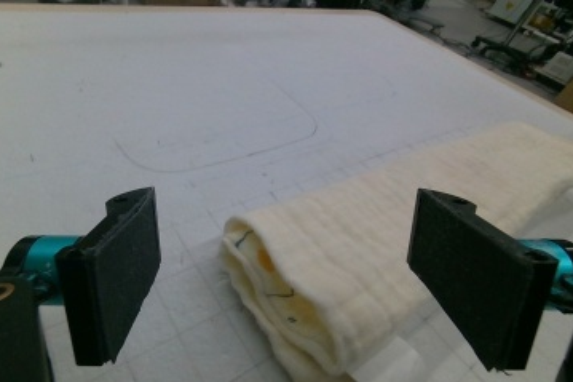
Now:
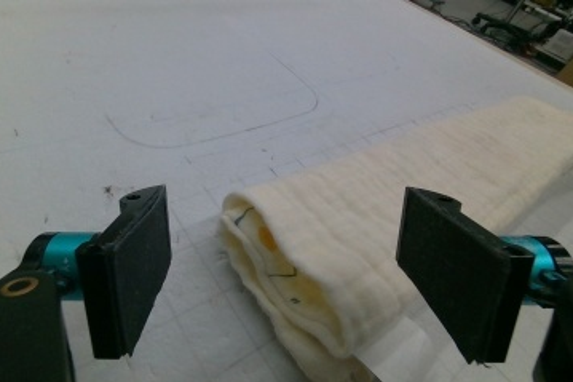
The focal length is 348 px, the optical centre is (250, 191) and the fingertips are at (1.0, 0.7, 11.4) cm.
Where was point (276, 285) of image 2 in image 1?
[274, 304]
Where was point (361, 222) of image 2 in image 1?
[355, 246]
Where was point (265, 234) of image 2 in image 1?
[264, 256]
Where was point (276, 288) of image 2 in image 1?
[274, 307]
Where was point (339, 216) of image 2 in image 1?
[334, 239]
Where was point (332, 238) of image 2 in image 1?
[327, 261]
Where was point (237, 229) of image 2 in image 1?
[237, 251]
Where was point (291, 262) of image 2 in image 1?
[288, 283]
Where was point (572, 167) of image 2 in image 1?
[563, 191]
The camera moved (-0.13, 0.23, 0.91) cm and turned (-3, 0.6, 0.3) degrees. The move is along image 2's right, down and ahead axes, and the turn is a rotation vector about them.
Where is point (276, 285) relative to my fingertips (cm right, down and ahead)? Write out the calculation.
In image 1: (274, 304)
Lens distortion: small
Without the rotation = (274, 304) rotated by (3, -0.6, -0.3) degrees = (271, 284)
Disparity in x = 271 - 276 = -5 px, too small to triangulate
Estimated depth ≈ 11.9 cm
Right of the camera = (x - centre x) · depth / focal length = (276 - 250) · 11.9 / 348 = 0.9 cm
Down from the camera = (y - centre y) · depth / focal length = (285 - 191) · 11.9 / 348 = 3.2 cm
From the fingertips = (right, down, depth) - fingertips = (0.9, 3.2, 11.9) - (1.0, 0.7, 11.4) = (-0.1, 2.5, 0.5) cm
Between the fingers? no
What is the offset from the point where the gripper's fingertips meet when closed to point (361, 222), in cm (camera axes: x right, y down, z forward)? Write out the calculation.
In image 1: (355, 246)
Lens distortion: small
Without the rotation = (355, 246) rotated by (3, -0.6, -0.3) degrees = (351, 227)
Disparity in x = 351 - 361 = -10 px
Pixels from centre = 351 - 250 = 101 px
Depth = (focal length · move right - pixels from centre · move ahead) / disparity = (348 · (-0.13) - 101 · 0.91) / (-10) = (-45.24 - 91.91) / (-10) = -137.15 / (-10) = 13.7 cm
Right of the camera = (x - centre x) · depth / focal length = (361 - 250) · 13.7 / 348 = 4.4 cm
Down from the camera = (y - centre y) · depth / focal length = (222 - 191) · 13.7 / 348 = 1.2 cm
From the fingertips = (right, down, depth) - fingertips = (4.4, 1.2, 13.7) - (1.0, 0.7, 11.4) = (3.4, 0.5, 2.3) cm
Between the fingers? no
